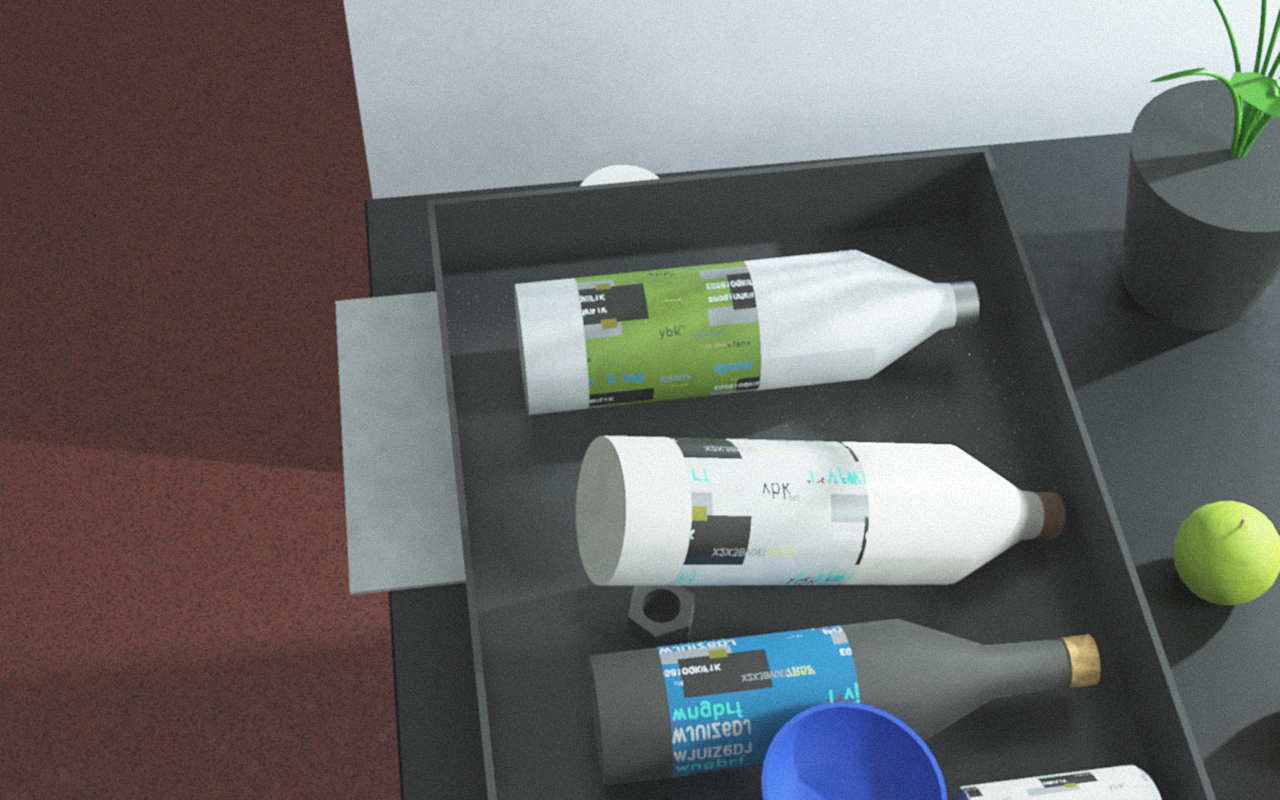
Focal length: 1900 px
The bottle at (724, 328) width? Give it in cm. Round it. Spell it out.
Nine centimetres
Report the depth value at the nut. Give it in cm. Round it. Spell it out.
One hundred eighteen centimetres
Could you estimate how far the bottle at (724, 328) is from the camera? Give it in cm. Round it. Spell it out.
One hundred twenty-four centimetres
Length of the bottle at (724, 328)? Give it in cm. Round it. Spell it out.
Thirty-one centimetres
